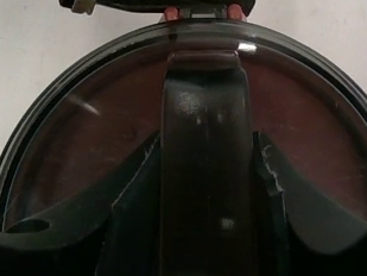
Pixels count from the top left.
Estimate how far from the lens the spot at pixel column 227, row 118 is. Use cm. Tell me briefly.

About 12.4 centimetres from the camera.

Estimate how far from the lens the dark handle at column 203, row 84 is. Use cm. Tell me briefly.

About 12.8 centimetres from the camera.

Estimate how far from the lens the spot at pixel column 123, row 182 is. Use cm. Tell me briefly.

About 10.4 centimetres from the camera.

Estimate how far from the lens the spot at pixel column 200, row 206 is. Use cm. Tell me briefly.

About 11.6 centimetres from the camera.

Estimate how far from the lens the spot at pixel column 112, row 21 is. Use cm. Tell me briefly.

About 33.7 centimetres from the camera.

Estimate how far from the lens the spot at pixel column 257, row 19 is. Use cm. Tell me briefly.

About 33.0 centimetres from the camera.

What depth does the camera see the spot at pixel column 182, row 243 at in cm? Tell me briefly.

Estimated at 11.3 centimetres.

